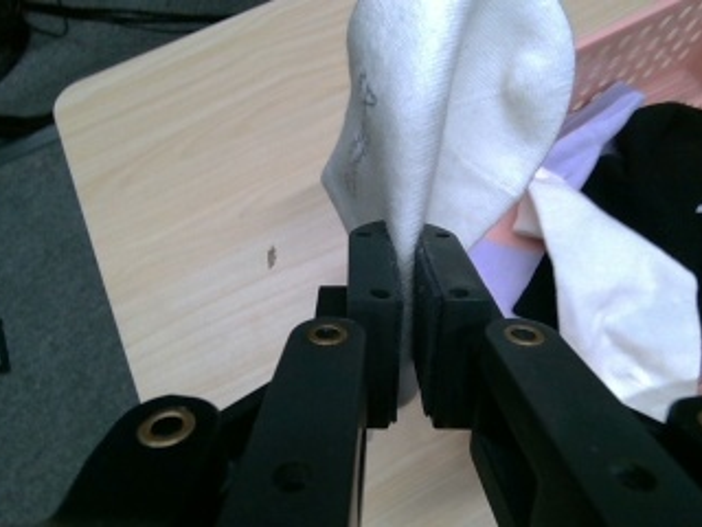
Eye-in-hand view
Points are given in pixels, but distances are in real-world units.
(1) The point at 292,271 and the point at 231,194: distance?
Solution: 3.0 in.
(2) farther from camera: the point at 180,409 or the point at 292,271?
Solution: The point at 292,271.
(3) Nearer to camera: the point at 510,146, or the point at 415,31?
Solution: The point at 415,31.
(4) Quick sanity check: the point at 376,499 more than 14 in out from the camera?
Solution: No.
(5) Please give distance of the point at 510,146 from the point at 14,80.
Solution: 61.4 in.
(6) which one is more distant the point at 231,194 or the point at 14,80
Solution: The point at 14,80.
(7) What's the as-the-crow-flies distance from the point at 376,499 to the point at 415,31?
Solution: 9.9 in.
